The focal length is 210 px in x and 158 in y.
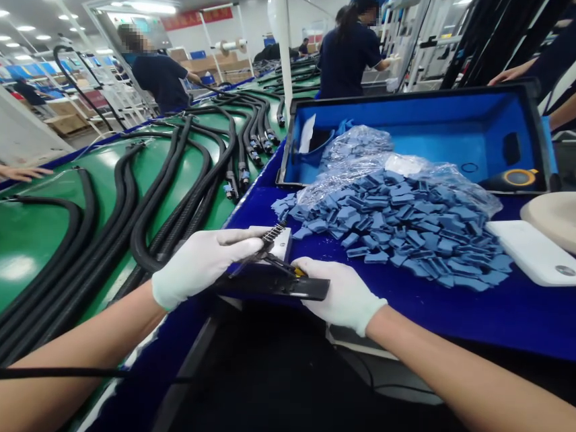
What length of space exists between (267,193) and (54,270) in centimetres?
60.4

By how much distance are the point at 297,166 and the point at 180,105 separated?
7.008ft

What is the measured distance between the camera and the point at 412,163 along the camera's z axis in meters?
0.47

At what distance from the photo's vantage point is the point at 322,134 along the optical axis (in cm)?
79.2

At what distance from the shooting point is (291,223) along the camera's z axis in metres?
0.50

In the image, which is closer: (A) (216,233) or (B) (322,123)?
(A) (216,233)

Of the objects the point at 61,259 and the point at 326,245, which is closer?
the point at 326,245

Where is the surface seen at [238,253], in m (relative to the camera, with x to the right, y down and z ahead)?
(-0.065, 0.065, 0.272)

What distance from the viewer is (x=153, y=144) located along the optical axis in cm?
136.0

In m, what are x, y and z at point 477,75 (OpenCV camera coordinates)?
(1.229, -1.212, 1.440)

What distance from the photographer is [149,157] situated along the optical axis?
1.15 m

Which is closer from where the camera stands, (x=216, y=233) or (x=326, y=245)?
(x=216, y=233)

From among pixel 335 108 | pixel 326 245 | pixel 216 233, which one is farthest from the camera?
pixel 335 108

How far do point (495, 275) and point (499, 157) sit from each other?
0.56 meters

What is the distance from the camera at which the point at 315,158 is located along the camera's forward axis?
2.479ft

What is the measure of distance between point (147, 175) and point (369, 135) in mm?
944

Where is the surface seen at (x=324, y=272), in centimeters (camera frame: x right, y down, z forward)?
(4.7, 10.1, 28.9)

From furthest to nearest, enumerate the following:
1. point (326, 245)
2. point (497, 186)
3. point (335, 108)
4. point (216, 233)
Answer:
point (335, 108)
point (497, 186)
point (326, 245)
point (216, 233)

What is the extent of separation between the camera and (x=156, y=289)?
0.765ft

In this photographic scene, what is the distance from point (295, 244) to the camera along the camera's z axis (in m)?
0.46

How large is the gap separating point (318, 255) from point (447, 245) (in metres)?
0.22

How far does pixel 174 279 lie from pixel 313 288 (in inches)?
6.31

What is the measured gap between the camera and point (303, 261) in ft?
1.05
